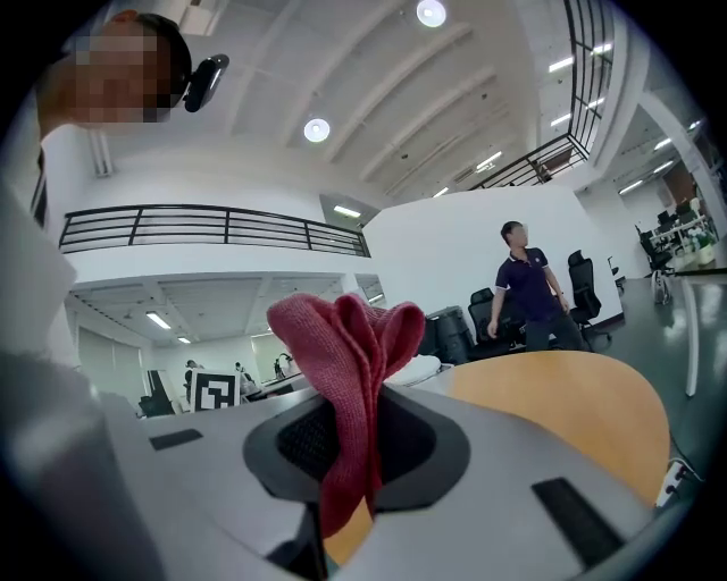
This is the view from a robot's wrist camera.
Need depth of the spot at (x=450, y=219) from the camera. 8.8 ft.
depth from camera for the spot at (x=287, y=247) 9.1 ft.
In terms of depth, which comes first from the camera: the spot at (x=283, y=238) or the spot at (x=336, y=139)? The spot at (x=283, y=238).
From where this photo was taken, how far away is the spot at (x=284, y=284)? 11.4 ft.
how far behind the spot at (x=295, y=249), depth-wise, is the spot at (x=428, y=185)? 10.6 ft.
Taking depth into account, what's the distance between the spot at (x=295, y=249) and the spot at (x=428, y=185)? 21.0 ft.
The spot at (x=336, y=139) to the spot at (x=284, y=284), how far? 14.6 ft.
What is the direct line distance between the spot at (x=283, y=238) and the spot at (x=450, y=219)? 10.0 ft.
